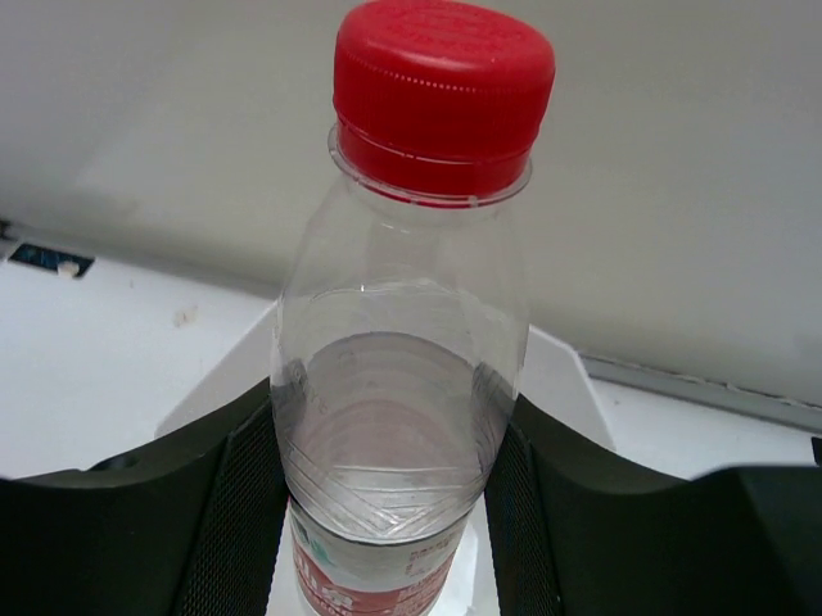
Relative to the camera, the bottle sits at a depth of one hundred ten millimetres.
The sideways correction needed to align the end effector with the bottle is four millimetres to the right.
